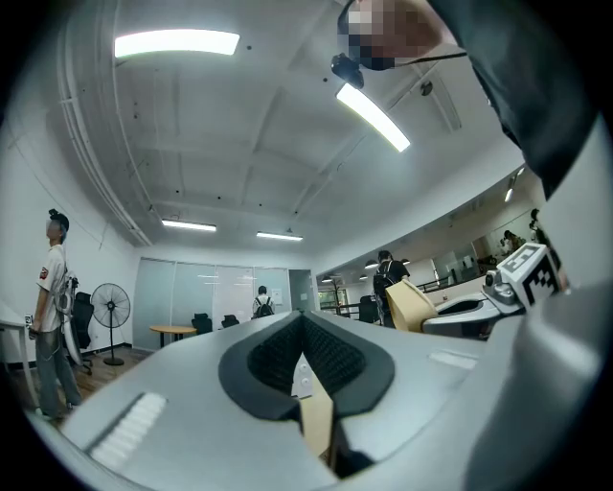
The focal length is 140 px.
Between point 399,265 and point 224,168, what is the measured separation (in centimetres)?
352.9

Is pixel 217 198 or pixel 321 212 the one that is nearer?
pixel 217 198

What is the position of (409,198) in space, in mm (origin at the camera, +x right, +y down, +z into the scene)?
(2387, -1055, 2863)

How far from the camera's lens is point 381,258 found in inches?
73.39

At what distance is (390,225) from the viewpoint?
3201mm

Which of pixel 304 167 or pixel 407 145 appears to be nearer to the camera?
pixel 407 145

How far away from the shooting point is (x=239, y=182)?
9.981ft

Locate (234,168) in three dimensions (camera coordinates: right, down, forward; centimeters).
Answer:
(-151.4, -158.5, 266.8)

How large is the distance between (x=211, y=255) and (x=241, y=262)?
93.5 centimetres

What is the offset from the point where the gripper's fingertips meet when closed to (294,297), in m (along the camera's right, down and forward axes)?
(-0.437, 1.933, 4.996)

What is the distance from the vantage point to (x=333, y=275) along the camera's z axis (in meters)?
5.481

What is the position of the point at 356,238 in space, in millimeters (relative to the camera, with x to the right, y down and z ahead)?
(1445, -151, 4015)

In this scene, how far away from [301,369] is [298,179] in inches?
133.26

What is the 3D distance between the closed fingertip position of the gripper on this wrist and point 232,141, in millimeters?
3091

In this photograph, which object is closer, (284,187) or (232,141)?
(232,141)

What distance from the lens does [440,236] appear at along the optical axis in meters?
3.471

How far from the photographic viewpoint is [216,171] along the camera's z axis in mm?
2631

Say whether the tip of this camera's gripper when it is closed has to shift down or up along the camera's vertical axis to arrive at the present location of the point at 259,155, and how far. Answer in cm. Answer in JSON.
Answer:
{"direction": "up", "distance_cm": 177.5}

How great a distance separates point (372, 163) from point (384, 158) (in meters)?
0.296

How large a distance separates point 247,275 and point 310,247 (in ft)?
8.716

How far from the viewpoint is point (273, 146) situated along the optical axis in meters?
2.380

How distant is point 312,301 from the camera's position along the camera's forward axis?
491.4 centimetres

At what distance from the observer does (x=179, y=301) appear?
112.15 inches

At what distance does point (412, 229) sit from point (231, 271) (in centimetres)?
479.5

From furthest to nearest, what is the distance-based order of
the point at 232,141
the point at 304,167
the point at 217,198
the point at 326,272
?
the point at 326,272 → the point at 217,198 → the point at 304,167 → the point at 232,141

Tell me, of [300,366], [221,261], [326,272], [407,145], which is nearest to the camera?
[300,366]

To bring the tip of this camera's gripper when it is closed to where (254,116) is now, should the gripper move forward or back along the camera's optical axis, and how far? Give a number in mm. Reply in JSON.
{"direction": "forward", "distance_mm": 1713}
